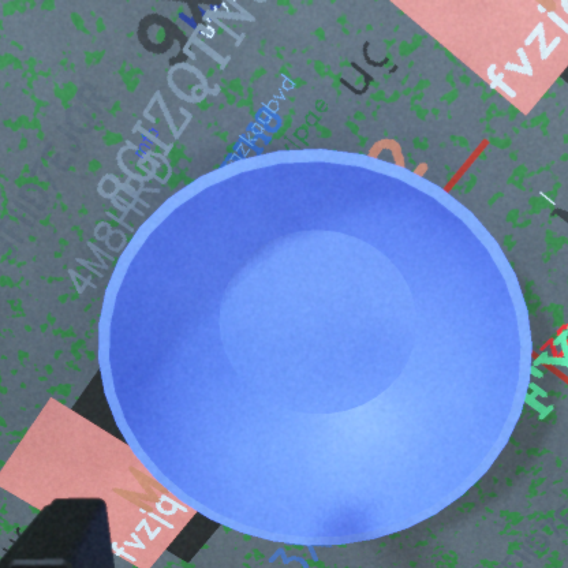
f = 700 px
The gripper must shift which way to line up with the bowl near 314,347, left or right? Should be left.
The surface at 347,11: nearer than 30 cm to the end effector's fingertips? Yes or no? yes
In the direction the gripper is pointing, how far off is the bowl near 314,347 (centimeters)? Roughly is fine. Something like 11 cm.
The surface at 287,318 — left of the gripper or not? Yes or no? yes
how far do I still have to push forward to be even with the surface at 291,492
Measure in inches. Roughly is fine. Something like 4 in.
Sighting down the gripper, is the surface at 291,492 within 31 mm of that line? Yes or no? no
